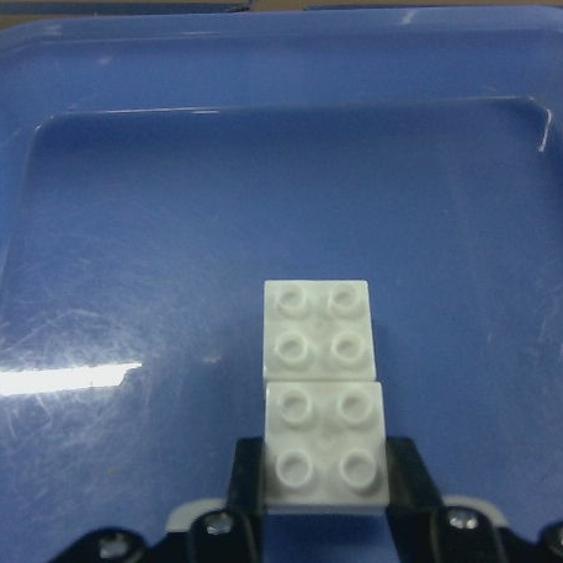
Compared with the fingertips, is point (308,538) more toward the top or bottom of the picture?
Point (308,538) is nearer the bottom of the picture than the fingertips.
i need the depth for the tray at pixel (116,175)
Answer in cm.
The tray sits 22.4 cm from the camera.
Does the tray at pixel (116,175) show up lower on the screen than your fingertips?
No.
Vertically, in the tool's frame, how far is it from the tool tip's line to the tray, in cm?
In the wrist view, the vertical jog that puts the tool tip in line with the tray is 8.6 cm up.
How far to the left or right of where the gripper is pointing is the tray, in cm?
Laterally, the tray lies away from the gripper tips by 7.7 cm left.
